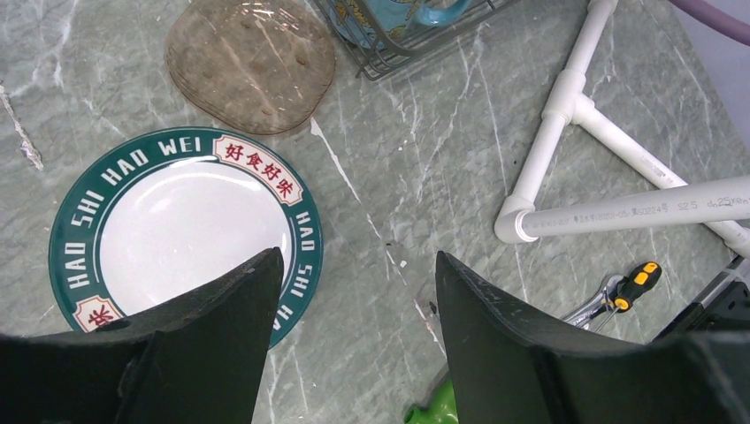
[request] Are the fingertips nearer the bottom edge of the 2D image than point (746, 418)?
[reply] No.
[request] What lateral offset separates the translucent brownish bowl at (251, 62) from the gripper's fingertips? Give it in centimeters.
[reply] Around 12 centimetres left.
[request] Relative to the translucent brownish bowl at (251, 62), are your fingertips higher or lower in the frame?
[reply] In the frame, the fingertips appear lower than the translucent brownish bowl at (251, 62).
